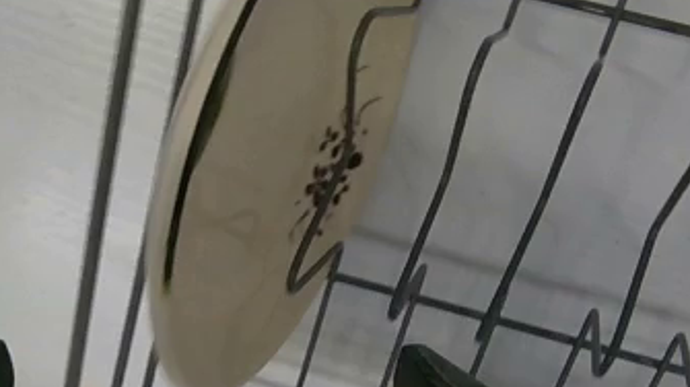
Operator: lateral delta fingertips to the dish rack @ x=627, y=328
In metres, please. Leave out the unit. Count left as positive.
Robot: -0.155
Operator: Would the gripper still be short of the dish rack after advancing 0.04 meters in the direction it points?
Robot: Yes.
